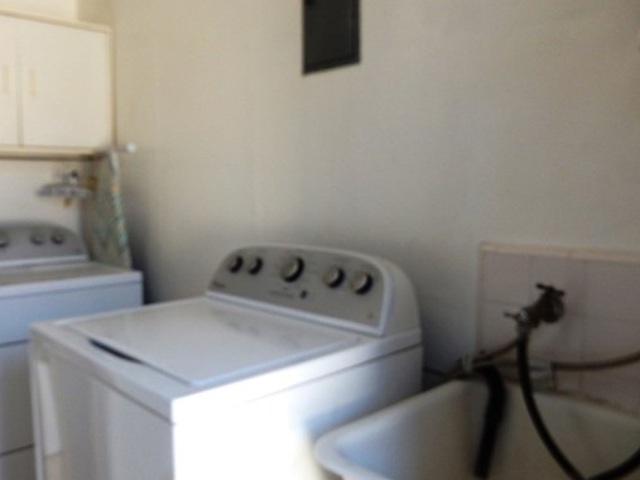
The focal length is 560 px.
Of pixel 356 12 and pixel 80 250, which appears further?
pixel 80 250

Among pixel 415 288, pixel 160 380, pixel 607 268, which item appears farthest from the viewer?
pixel 415 288

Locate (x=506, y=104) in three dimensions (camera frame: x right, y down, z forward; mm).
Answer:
(404, -295, 1240)

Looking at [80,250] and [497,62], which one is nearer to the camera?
[497,62]

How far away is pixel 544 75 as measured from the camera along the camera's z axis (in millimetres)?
1179

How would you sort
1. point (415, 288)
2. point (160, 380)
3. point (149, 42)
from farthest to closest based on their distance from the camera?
1. point (149, 42)
2. point (415, 288)
3. point (160, 380)

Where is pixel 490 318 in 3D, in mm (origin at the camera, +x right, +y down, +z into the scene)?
(381, 177, 1282)

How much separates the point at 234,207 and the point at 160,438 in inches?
43.3

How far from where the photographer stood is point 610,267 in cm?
110

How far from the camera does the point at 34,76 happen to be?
85.9 inches

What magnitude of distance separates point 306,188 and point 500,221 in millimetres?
616

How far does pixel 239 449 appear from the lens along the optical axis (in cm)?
95

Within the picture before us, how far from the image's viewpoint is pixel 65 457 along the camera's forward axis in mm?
1208

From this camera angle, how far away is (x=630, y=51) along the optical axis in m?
1.07

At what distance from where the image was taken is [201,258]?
2029mm

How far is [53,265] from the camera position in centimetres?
224

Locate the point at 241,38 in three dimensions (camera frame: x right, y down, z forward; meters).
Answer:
(-0.26, -0.66, 1.82)

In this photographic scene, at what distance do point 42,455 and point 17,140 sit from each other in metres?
1.34

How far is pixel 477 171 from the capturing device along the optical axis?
130 cm

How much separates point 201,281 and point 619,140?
1.42 m

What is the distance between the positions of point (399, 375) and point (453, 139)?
558 millimetres

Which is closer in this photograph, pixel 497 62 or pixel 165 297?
pixel 497 62

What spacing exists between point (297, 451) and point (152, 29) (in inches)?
70.2
